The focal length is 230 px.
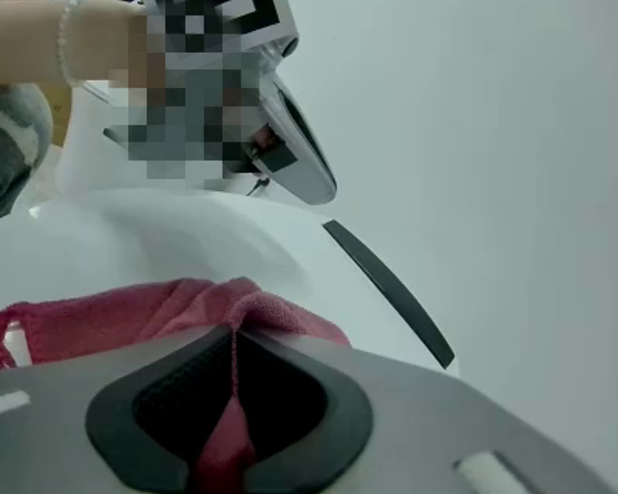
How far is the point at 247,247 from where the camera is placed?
225 mm

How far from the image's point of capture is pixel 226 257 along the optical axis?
0.628ft

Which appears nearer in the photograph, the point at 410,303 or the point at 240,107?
the point at 240,107

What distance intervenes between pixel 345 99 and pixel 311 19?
55.8 cm

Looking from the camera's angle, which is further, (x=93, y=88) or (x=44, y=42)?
(x=93, y=88)

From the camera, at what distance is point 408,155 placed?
0.609m

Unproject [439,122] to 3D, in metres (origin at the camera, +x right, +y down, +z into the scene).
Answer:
(0.373, -0.313, 0.575)

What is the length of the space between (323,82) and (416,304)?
0.782 metres

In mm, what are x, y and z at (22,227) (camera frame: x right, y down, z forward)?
(-153, -2, 66)

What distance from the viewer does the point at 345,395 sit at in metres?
0.061

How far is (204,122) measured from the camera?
115 mm

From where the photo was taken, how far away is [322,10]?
0.774 metres

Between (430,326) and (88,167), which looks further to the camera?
(88,167)

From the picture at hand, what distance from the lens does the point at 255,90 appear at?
0.108 metres

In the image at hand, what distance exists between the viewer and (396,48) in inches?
24.87

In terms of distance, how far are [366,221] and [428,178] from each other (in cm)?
19.2

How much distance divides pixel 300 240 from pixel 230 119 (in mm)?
217
